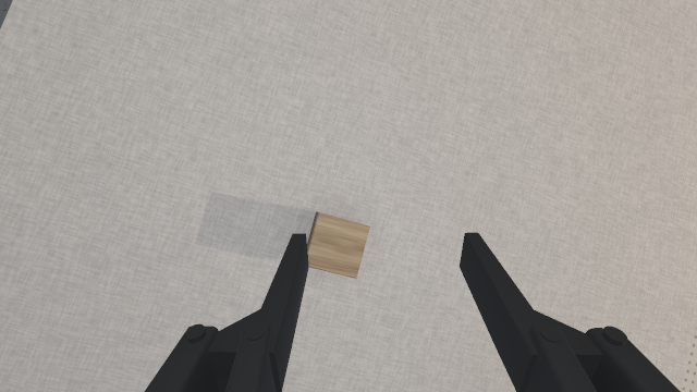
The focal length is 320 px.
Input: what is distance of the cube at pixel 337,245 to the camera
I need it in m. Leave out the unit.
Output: 0.30
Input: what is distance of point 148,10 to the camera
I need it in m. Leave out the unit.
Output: 0.33
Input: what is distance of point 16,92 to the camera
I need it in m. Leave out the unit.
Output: 0.31
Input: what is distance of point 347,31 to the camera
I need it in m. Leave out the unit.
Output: 0.36
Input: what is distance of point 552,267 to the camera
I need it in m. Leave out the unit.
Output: 0.39
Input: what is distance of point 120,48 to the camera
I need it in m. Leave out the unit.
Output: 0.33
